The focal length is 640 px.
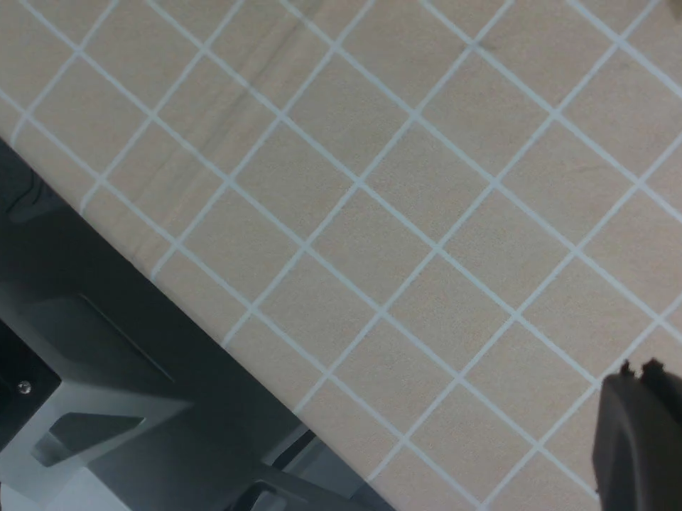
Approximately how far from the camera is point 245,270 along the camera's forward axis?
12.56 inches

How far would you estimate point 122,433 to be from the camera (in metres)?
0.452

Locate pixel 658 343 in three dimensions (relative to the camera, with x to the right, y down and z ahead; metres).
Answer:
(0.145, 0.040, 0.285)

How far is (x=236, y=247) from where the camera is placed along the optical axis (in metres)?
0.319

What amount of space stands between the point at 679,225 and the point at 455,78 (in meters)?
0.120

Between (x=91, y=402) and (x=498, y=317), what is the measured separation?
0.789 ft

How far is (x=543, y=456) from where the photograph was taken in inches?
11.73

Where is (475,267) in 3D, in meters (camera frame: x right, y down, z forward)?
(0.063, 0.005, 0.298)

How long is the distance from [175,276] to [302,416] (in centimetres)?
9.4

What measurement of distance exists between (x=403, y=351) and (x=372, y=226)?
6.2cm

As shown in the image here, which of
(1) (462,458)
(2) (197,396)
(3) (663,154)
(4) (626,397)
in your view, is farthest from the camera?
(2) (197,396)

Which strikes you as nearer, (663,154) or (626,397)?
(626,397)

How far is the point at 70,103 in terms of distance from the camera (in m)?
0.331

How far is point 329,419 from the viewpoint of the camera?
0.316 meters

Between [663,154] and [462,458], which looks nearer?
[663,154]

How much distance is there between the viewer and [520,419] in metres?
0.299

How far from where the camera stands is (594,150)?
285mm

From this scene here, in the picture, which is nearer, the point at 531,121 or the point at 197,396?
the point at 531,121

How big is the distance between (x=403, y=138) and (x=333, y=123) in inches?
1.33

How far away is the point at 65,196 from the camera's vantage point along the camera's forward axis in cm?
33.6

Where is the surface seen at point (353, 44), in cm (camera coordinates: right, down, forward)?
(0.6, -9.8, 30.2)

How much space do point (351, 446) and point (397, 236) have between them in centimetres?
10.5

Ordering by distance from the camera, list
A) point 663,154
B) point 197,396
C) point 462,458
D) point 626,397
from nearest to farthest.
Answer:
point 626,397
point 663,154
point 462,458
point 197,396
